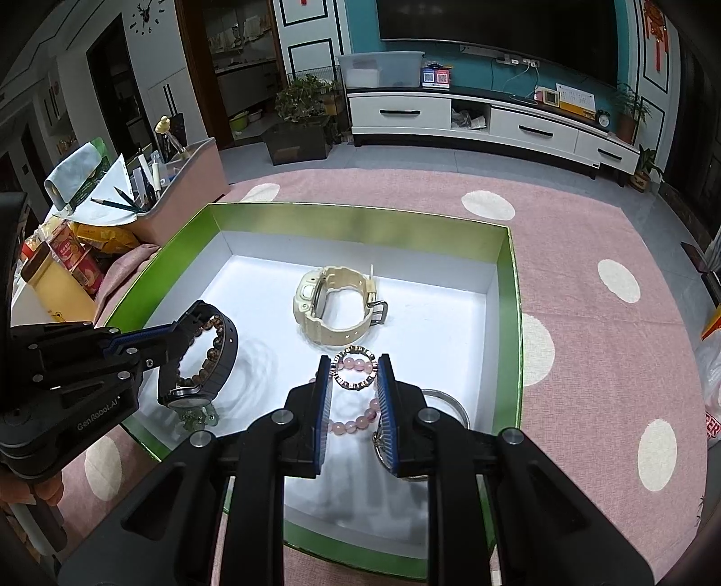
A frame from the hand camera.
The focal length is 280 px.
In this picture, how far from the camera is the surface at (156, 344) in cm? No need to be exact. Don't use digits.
Thirteen centimetres
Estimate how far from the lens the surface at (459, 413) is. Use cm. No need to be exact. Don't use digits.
Sixteen centimetres
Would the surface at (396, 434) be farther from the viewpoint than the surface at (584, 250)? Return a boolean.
False
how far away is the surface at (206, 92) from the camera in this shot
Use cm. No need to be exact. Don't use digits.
One hundred seventy-one centimetres
